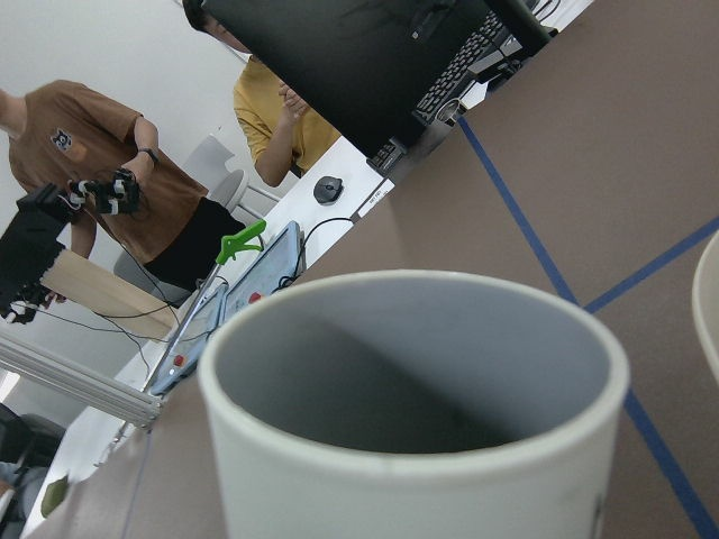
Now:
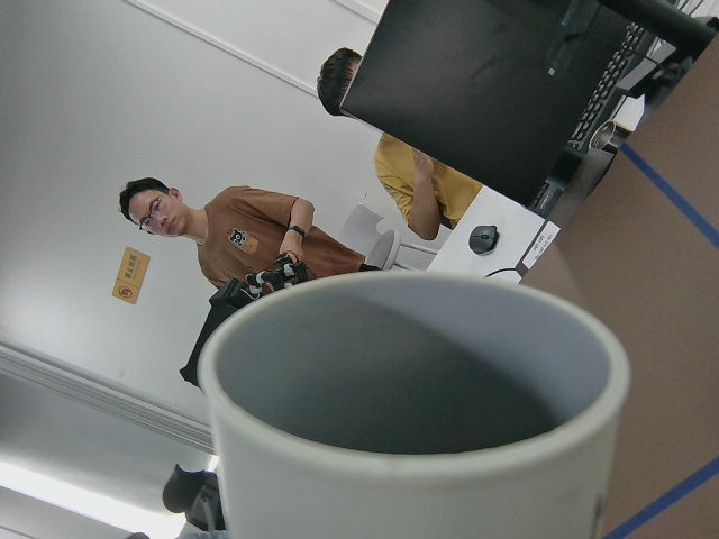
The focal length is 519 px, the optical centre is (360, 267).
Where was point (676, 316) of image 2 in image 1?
[471, 269]
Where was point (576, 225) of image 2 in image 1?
[409, 183]
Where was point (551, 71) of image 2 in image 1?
[414, 34]
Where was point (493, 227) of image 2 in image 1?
[339, 180]
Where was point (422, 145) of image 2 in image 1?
[282, 73]
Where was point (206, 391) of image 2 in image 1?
on the gripper
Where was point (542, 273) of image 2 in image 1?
[372, 223]
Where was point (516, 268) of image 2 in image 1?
[350, 218]
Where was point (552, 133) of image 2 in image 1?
[405, 94]
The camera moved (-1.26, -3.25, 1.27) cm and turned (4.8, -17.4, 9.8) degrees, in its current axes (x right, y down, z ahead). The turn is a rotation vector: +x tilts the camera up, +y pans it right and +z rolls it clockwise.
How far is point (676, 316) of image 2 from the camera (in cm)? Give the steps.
In image 1: (471, 269)
Lens distortion: small
Corrected for the turn = (471, 269) rotated by (-4.8, 17.4, -9.8) degrees = (656, 280)
Shift in y = 280 - 316 = -36 px
Pixels from centre = 280 - 267 = 13 px
Depth = (focal length × move down - pixels from centre × move ahead) / shift = (519 × (-3.25) - 13 × 1.27) / (-36) = (-1686.75 - 16.51) / (-36) = -1703.26 / (-36) = 47.3 cm
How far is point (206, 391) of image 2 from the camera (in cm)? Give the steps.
In image 1: it moves with the camera, so can't triangulate
Depth by eye ≈ 10.2 cm
